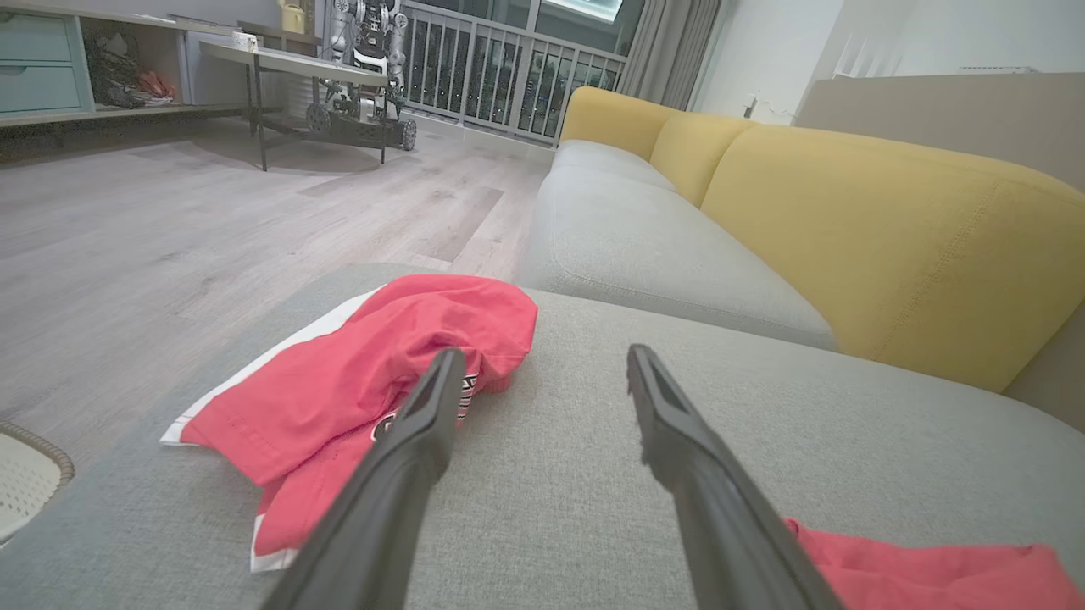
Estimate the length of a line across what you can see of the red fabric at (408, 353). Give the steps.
Real size ≈ 21.4 cm
Edges: (249, 477), (501, 282)
Apparent size = sqrt((501 - 249)^2 + (477 - 282)^2) = 319 px
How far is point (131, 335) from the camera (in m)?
0.779
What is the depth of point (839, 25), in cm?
155.5
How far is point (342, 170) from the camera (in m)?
2.045
